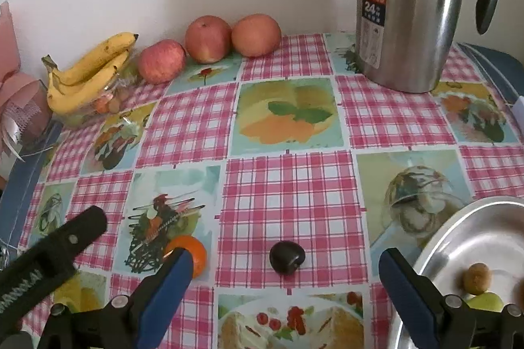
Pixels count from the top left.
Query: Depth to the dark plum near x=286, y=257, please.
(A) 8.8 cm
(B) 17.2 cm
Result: B
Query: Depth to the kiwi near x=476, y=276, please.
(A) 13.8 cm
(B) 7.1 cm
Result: A
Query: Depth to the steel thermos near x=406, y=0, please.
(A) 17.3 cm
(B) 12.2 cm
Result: A
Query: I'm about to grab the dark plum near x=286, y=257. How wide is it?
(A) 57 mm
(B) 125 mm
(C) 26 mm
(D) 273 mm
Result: C
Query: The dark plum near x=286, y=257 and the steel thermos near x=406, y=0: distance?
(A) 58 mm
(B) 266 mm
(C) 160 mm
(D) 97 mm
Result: B
